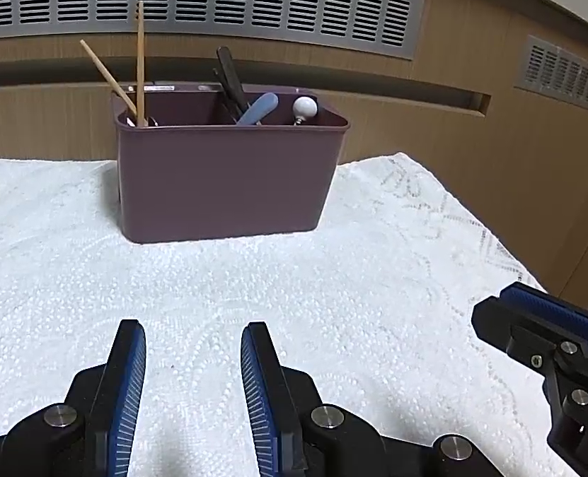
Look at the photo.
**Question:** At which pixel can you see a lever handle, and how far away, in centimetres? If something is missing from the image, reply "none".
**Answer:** none

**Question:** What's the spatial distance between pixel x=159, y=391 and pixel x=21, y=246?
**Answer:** 17.5 centimeters

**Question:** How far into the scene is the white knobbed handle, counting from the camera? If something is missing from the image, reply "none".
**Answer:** 37.7 centimeters

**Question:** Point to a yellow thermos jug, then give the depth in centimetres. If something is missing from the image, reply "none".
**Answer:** none

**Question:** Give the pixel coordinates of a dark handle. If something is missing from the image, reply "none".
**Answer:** x=230, y=77

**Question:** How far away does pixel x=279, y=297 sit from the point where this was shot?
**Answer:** 32.8 centimeters

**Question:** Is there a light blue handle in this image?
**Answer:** Yes

